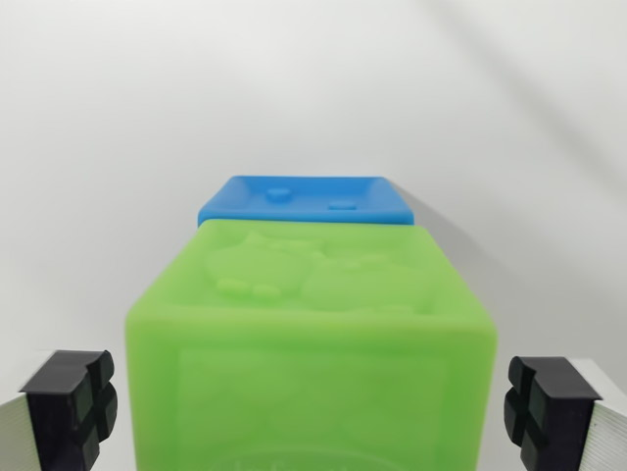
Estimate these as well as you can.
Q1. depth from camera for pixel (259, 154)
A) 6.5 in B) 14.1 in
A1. A)

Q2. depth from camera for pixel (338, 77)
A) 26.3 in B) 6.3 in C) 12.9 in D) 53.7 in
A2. B)

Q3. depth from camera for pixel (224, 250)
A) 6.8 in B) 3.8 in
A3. B)

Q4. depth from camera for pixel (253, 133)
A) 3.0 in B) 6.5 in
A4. B)

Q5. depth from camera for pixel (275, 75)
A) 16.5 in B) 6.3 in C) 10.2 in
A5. B)

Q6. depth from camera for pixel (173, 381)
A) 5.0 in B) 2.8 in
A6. B)

